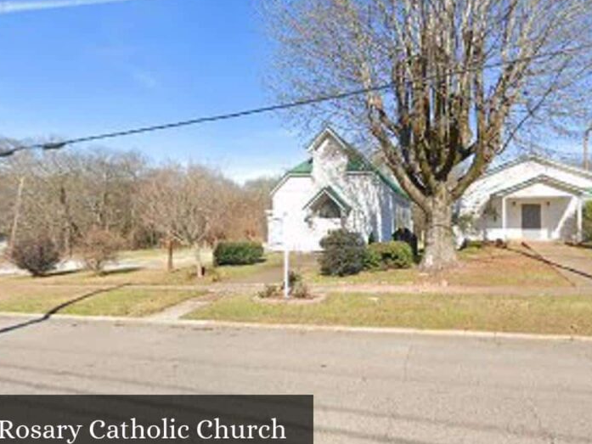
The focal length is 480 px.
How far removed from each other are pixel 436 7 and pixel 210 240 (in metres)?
13.1

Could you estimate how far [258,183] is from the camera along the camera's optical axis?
63.0 metres

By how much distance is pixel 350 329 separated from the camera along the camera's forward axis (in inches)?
322

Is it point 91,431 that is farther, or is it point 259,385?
point 259,385

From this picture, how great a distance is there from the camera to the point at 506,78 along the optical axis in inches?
507

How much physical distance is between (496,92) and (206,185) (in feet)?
41.8

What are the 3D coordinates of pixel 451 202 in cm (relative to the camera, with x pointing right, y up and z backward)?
(494, 62, -1477)

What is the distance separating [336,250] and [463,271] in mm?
4012

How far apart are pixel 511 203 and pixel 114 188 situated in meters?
38.5

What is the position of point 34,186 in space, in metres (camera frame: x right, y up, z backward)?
(-22.58, 3.11, -43.97)

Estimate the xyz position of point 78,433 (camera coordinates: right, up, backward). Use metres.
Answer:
(-1.93, -1.89, -4.50)

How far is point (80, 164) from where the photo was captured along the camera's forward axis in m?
46.9

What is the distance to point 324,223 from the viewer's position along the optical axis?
25123mm

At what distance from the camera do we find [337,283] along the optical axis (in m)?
13.4

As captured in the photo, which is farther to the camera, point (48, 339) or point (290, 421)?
point (48, 339)

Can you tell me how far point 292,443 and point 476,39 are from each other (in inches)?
476

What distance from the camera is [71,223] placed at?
146ft

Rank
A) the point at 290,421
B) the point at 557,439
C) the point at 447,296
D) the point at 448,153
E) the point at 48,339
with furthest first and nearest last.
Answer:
the point at 448,153
the point at 447,296
the point at 48,339
the point at 290,421
the point at 557,439

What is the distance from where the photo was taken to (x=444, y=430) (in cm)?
405

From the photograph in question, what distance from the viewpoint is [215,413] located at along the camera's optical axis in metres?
4.78

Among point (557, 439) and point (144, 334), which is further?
point (144, 334)

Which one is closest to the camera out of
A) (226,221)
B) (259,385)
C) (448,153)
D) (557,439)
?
(557,439)

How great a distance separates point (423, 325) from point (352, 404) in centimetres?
368
